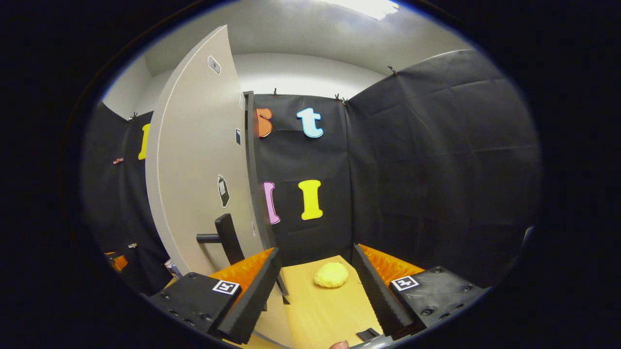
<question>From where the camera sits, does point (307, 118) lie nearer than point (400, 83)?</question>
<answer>No.</answer>
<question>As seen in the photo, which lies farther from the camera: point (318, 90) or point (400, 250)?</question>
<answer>Point (318, 90).</answer>
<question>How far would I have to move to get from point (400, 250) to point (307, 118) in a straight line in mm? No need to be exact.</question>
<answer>527 millimetres.</answer>
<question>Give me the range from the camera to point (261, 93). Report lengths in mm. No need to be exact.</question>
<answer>443 millimetres.</answer>
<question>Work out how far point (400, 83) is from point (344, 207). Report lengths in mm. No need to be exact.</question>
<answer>456 millimetres.</answer>
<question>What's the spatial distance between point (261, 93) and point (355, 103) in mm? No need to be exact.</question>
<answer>331 millimetres.</answer>
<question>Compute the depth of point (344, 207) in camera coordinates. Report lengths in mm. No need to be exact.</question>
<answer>497 millimetres.</answer>
